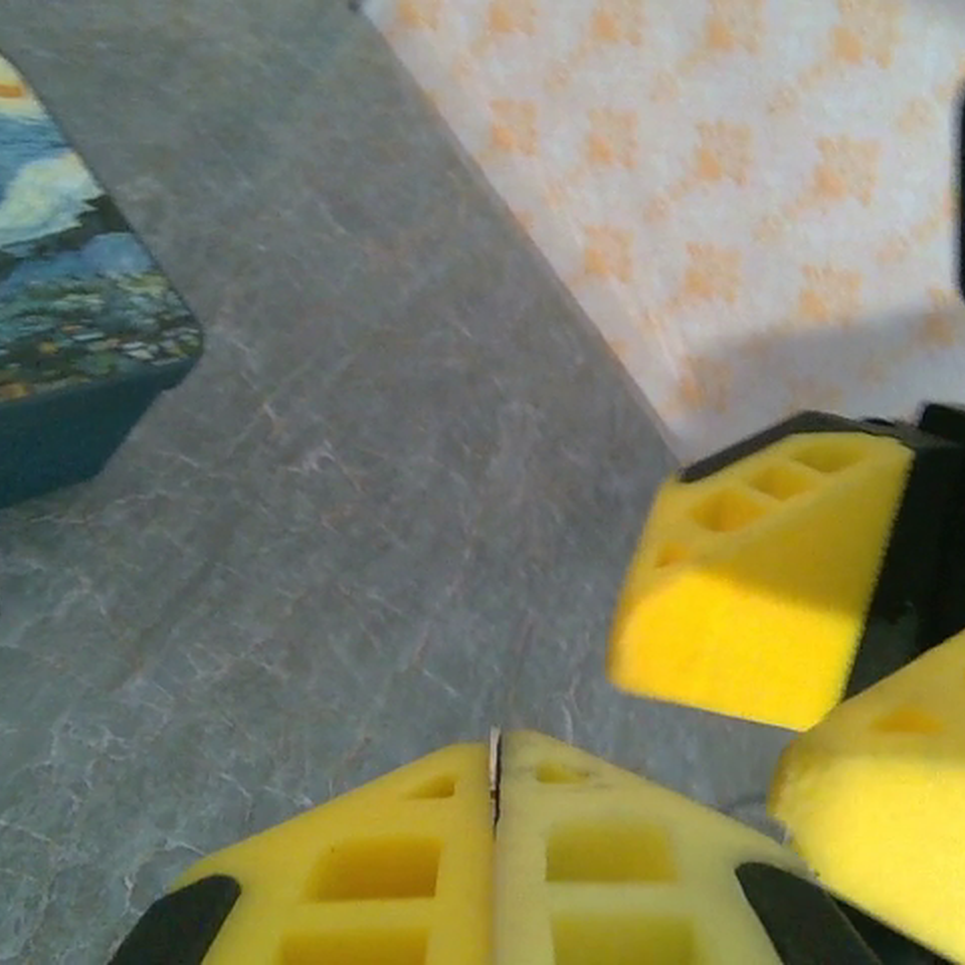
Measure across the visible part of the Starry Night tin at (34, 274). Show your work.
True size ≈ 12.8 cm
Edge pixels: (34, 91), (34, 493)
Size in the image = 493 - 91 = 402 px
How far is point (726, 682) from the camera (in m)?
0.129
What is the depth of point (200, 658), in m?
0.274
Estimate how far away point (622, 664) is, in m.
0.117
